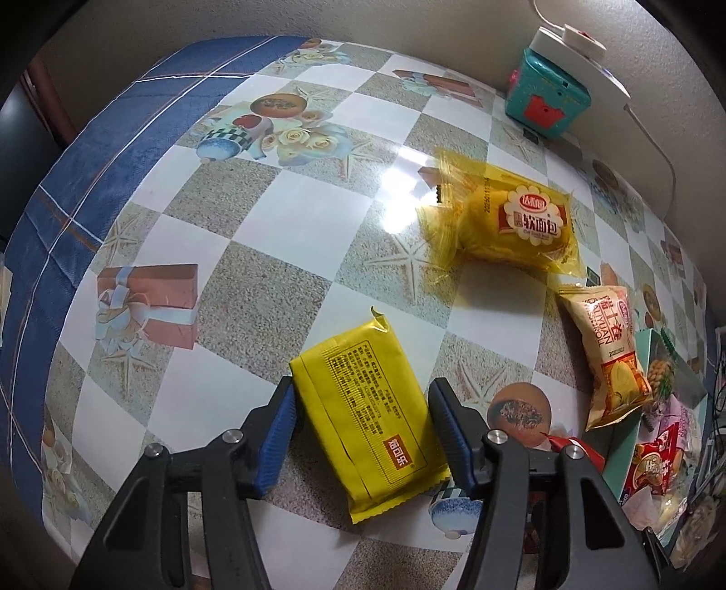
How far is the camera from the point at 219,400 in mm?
125

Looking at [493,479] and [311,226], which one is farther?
[311,226]

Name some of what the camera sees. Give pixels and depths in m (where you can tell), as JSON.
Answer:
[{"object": "yellow packet", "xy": [368, 418], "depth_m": 0.109}, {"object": "orange bag", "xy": [610, 350]}]

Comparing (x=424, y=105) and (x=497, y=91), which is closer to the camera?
(x=424, y=105)

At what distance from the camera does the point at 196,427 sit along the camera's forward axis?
11.9 cm

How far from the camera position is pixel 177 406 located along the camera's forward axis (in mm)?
120

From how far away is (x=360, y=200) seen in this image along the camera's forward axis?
6.49 inches

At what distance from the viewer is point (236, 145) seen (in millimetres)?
170

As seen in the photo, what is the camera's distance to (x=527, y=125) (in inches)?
8.82

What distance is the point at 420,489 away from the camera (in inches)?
4.11

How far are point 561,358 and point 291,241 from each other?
190mm

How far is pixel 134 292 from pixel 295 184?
4.97 inches

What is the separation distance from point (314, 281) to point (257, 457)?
98 millimetres

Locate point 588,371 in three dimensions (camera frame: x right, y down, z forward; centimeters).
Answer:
(16.7, 4.3, 15.1)

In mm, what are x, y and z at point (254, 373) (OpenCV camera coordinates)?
(-54, 31, 131)

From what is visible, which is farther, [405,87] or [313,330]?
[405,87]

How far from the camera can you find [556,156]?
216 mm

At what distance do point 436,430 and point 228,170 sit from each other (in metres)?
0.20
